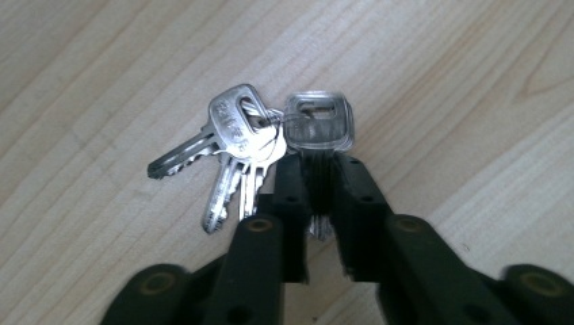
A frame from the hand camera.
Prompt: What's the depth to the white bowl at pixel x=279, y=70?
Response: no white bowl visible

